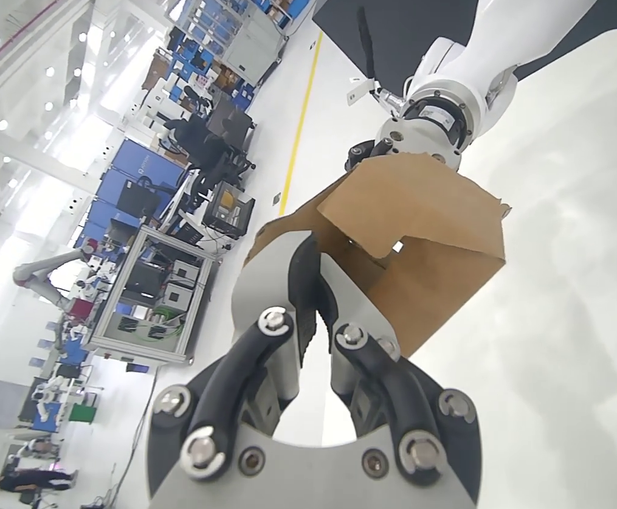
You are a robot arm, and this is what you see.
### What's the depth to the surface at (x=476, y=481)? Report lengths in m.
0.06 m

### Taking the surface at (x=359, y=131) as the reference, how far behind it is the surface at (x=89, y=389) in depth? Report lengths in m.
3.87 m

### I'm checking: the surface at (x=110, y=501) further than 7.8 m from the camera? Yes or no?
No

### From the camera, how far is the surface at (x=197, y=307)? Report lengths in m.
3.00 m

### Find the distance between the surface at (x=368, y=364) and the camera. Report lengths in m.
0.08 m

### What's the depth to the surface at (x=247, y=95)? Report lengths in m.
5.87 m

